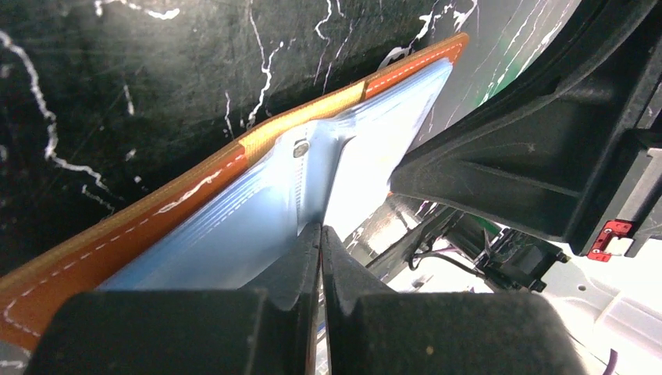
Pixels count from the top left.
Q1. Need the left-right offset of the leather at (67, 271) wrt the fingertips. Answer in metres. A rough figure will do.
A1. 0.05 m to the left.

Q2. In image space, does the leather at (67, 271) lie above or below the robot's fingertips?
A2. Below.

